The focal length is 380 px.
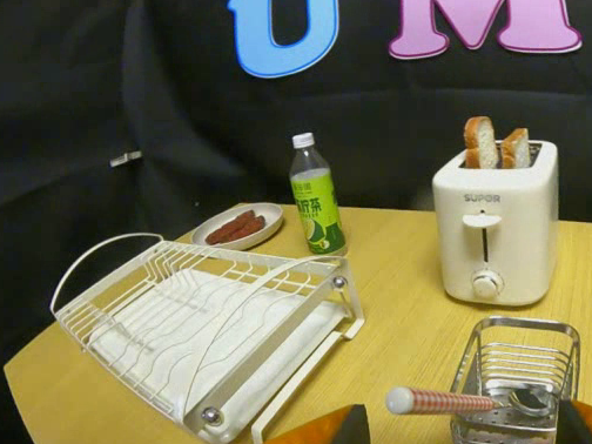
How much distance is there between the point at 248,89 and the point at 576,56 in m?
0.69

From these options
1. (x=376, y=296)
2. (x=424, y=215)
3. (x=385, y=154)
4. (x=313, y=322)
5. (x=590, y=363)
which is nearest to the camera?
(x=590, y=363)

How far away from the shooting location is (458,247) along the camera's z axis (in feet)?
1.22

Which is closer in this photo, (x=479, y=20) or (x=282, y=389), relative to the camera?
(x=282, y=389)

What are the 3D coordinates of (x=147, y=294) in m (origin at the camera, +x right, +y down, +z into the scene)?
(-0.273, 0.128, 0.634)

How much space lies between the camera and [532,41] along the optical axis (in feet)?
1.66

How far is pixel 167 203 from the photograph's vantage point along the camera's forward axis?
1118 millimetres

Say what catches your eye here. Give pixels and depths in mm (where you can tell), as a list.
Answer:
- green bottle (316, 197): 555 mm
- white toaster (496, 224): 326 mm
- white wire dish rack (208, 336)
- spoon (461, 401): 172 mm
- small metal wire basket (516, 395)

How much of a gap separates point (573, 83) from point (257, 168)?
72.7cm

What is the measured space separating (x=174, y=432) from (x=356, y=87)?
711 mm

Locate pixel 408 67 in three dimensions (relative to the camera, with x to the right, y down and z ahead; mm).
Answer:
(180, -335, 651)

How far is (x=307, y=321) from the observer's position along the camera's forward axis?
1.413 feet

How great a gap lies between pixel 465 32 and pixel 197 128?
2.347 feet

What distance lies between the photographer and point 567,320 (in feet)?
1.02

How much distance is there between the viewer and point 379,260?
56.3cm

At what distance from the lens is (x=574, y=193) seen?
0.57 m

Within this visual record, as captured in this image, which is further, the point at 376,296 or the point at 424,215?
the point at 424,215

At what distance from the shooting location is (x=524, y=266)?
1.100ft
